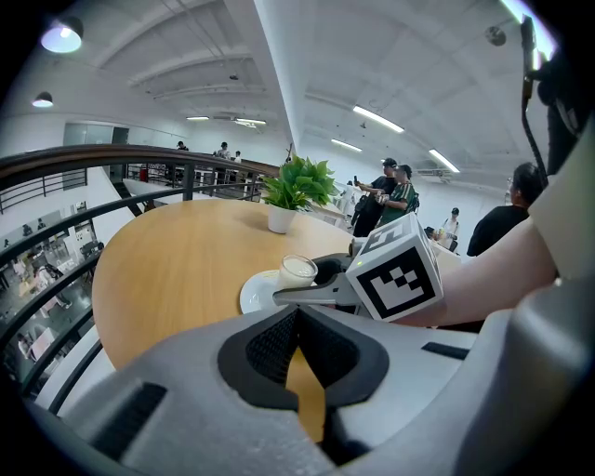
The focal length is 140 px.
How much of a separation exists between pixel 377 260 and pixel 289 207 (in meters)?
0.41

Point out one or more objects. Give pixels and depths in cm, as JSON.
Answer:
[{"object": "cup", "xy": [297, 272], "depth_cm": 19.2}, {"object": "dish", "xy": [257, 293], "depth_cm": 22.0}]

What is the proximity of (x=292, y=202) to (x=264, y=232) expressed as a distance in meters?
0.14

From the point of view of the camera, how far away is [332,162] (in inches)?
202.73

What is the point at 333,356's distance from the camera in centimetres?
6.5

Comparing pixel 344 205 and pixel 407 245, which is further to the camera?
pixel 344 205

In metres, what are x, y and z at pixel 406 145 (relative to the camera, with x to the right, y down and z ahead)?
(3.616, -3.051, 3.482)

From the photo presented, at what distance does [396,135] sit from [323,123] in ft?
7.91

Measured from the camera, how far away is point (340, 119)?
353.1 centimetres

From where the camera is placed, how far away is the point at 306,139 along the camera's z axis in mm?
4947

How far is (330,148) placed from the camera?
498.4 centimetres

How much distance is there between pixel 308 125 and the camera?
14.548 ft

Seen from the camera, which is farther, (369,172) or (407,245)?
(369,172)

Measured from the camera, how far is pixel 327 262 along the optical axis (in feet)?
0.71

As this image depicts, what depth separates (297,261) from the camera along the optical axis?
20.8cm

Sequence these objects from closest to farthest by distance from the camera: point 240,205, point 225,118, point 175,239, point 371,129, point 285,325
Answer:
point 285,325 → point 175,239 → point 240,205 → point 371,129 → point 225,118

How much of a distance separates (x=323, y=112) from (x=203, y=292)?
200.94 inches

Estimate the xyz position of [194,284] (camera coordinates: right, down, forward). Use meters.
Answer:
(-0.175, 0.082, 0.200)
